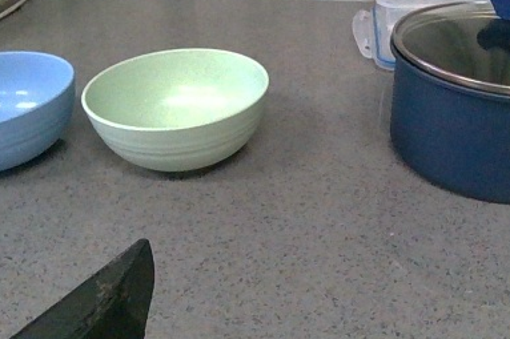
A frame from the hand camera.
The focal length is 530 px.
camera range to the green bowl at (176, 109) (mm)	447
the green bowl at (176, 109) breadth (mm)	123
